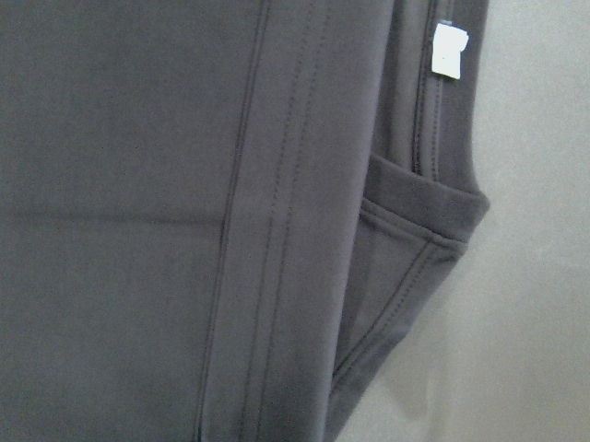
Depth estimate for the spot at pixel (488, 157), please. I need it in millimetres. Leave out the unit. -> 167
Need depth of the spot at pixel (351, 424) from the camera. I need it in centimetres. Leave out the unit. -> 16.1
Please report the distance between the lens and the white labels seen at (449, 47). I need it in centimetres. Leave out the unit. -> 16.0
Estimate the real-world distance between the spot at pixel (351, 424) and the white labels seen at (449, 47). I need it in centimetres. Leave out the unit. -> 14.7
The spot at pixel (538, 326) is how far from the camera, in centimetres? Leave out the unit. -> 17.1
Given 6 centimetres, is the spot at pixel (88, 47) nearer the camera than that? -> No.
